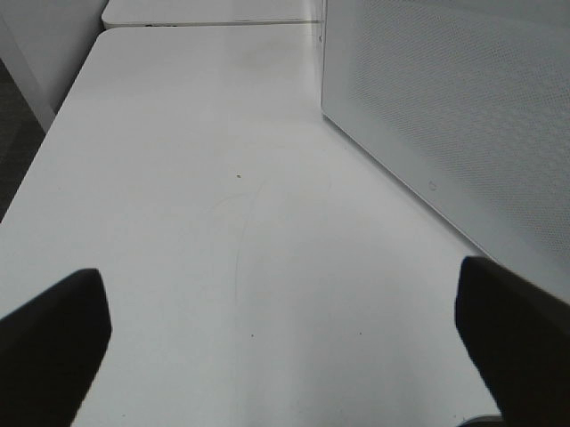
If I'm looking through this camera, how far away is the spot at pixel (270, 292)? (Unit: cm) Answer in a sentence. The range from the camera to the spot at pixel (270, 292) is 40.2 cm.
dist the spot at pixel (270, 292) to the white perforated panel at (445, 116)? (Unit: cm) Answer in a sentence. From the spot at pixel (270, 292) to the white perforated panel at (445, 116) it is 21.7 cm.
Say the depth of the spot at pixel (289, 358). (Unit: cm) Answer in a sentence. The spot at pixel (289, 358) sits 36.3 cm from the camera.
Find out if the white perforated panel at (445, 116) is farther than 70 cm from the camera No.
